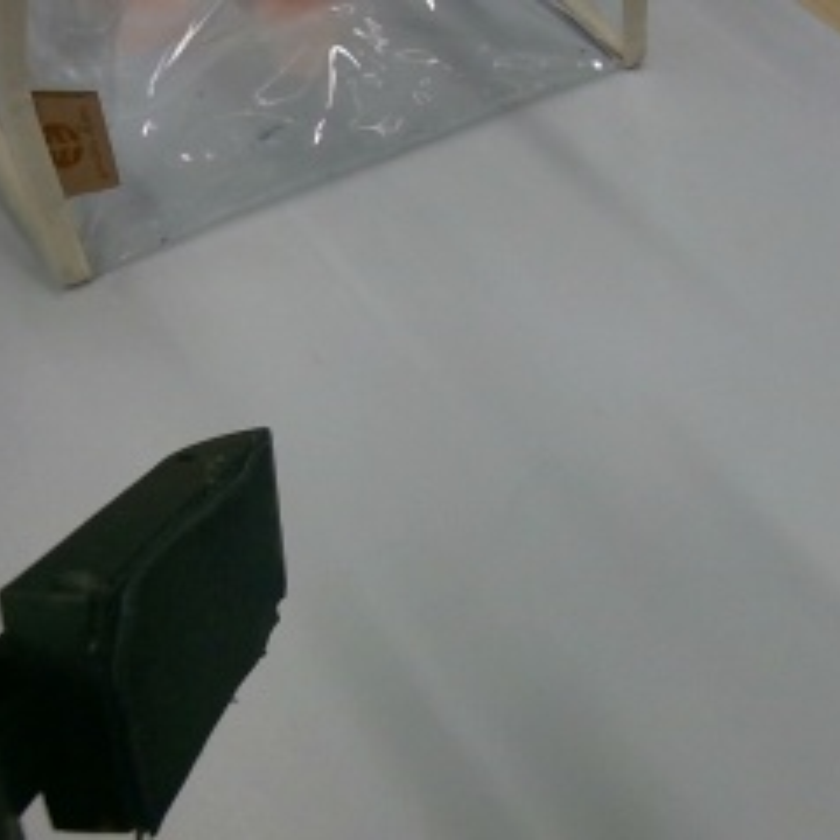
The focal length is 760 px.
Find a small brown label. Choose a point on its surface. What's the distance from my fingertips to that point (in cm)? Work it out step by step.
Where the fingertips would meet: at (593, 477), depth: about 11.2 cm
Small brown label: at (68, 110), depth: about 22.3 cm
Ahead = object depth - fingertip depth = 22.3 - 11.2 = 11.1 cm
Right of the fingertips: about -14.6 cm
Down from the fingertips: about -10.0 cm
Distance = sqrt(ahead^2 + right^2 + down^2) = sqrt(11.1^2 + (-14.6)^2 + (-10.0)^2) = 20.9 cm
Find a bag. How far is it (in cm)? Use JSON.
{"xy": [145, 113], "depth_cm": 29.2}
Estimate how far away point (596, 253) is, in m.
0.274
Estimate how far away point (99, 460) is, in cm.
21.7
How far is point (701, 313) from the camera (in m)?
0.264
